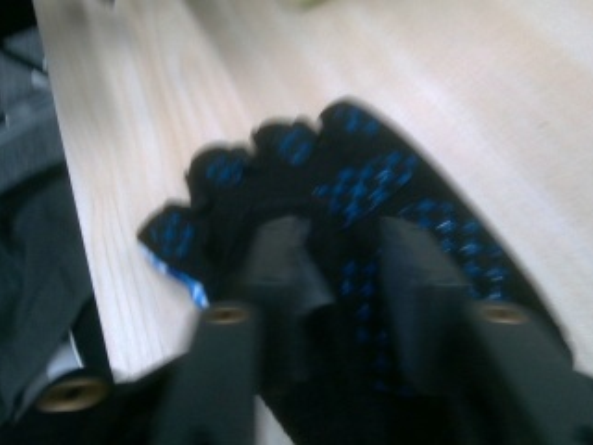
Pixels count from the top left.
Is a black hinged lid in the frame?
No
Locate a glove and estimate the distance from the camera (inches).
(x=345, y=177), 5.1 inches
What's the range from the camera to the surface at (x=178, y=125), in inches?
6.8
